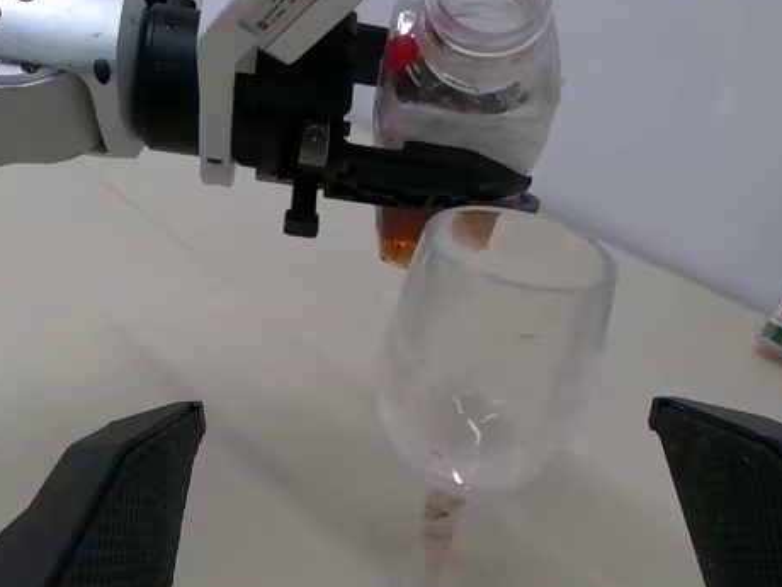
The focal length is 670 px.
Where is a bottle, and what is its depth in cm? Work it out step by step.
Position in the image: (470, 62)
Edges: (390, 35), (559, 68)
Size in the image = sqrt((559 - 390)^2 + (68 - 35)^2) = 172 px
True size: about 5.4 cm
Depth = focal length * true size / size in the image = 670 * 5.4 / 172 = 21.0 cm
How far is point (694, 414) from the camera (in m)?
0.09
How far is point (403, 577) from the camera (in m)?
0.29
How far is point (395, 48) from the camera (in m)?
0.20
